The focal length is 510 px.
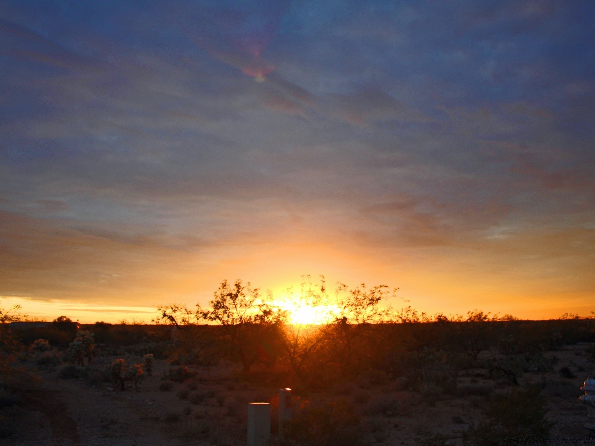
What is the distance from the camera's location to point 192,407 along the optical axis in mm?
18871

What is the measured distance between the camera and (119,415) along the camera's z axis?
17183 millimetres

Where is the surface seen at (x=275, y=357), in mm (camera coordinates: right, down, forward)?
(-1131, 7000, 26173)

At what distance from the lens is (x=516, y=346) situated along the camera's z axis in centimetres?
3664

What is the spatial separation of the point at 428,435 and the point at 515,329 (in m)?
28.9

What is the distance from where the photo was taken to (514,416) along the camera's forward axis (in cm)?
1200

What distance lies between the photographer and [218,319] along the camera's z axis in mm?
25341

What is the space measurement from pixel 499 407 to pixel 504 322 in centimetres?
2748

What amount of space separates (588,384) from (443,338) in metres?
22.8

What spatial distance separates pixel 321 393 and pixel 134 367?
28.9 ft

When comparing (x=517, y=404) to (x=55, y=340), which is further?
(x=55, y=340)

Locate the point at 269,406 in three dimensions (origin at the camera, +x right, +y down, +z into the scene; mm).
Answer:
(-728, 4807, 13240)

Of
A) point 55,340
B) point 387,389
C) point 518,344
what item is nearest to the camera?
point 387,389

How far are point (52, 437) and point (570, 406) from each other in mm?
16038

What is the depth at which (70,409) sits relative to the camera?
58.4 feet

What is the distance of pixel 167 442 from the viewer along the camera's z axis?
14.0m

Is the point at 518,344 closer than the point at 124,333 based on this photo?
Yes

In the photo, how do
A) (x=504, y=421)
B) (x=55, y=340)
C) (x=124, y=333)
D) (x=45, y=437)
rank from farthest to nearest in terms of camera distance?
(x=124, y=333) > (x=55, y=340) > (x=45, y=437) > (x=504, y=421)

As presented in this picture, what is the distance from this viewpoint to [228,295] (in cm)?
2541

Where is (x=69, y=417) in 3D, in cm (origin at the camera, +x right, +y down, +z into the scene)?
(-760, 648, 1678)

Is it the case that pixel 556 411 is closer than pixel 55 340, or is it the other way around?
pixel 556 411

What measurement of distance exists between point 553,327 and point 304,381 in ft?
104

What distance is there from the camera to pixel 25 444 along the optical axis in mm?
13626
